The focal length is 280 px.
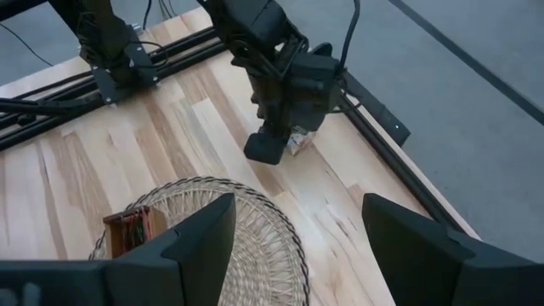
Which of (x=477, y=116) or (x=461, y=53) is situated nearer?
(x=477, y=116)

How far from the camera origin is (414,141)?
59.13 inches

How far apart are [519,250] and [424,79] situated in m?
1.03

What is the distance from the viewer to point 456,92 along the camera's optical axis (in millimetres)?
1644

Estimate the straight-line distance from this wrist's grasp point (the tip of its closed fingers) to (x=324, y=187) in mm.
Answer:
416

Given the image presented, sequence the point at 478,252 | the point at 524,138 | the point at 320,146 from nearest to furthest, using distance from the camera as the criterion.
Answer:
the point at 478,252
the point at 320,146
the point at 524,138

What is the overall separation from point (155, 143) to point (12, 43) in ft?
6.40

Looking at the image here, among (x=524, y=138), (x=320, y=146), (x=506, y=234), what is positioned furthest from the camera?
(x=524, y=138)

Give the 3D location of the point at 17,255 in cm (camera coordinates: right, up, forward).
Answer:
(-44.4, -17.4, 47.3)

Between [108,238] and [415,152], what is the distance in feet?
4.83

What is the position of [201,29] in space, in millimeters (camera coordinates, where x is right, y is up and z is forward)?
(-184, 321, 698)

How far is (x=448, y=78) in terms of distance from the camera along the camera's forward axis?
1.69 metres

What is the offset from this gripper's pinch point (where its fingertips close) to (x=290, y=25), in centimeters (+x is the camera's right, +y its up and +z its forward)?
(1.2, 18.6, 24.7)

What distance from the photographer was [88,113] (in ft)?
1.96

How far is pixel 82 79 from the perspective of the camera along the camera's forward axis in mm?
631

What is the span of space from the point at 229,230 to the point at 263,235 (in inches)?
15.64

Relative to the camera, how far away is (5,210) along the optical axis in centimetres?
50.8

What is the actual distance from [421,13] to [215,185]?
2147mm

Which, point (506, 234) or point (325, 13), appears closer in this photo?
point (506, 234)

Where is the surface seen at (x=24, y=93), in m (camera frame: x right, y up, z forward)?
(-0.564, 0.139, 0.617)

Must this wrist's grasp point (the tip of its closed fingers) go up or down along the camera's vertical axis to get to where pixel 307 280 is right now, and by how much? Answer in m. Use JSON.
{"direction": "down", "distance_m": 0.184}

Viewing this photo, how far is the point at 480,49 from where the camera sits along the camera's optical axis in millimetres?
1792

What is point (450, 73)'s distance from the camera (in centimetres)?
171.1

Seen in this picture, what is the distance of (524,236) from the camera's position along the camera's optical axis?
127.0 cm

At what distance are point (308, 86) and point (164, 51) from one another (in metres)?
0.45

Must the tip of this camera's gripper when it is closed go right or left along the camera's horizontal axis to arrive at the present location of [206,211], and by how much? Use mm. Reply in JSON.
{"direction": "left", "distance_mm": 32}

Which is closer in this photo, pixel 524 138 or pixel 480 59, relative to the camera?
pixel 524 138
